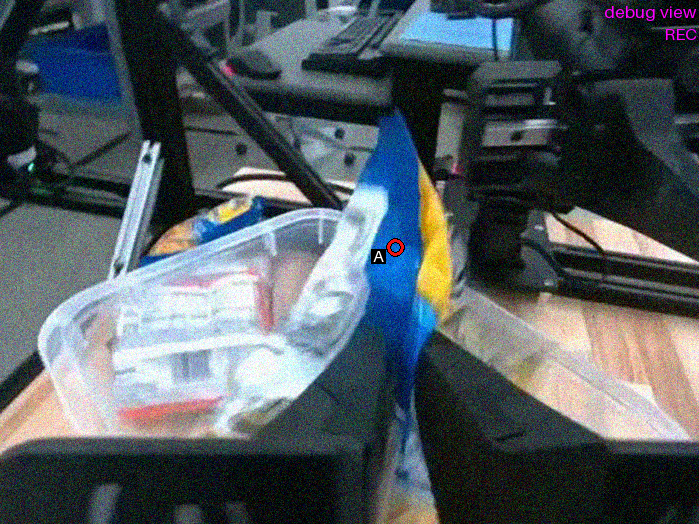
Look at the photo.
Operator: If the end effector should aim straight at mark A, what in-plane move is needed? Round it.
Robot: Left by 0 cm; up by 2 cm.
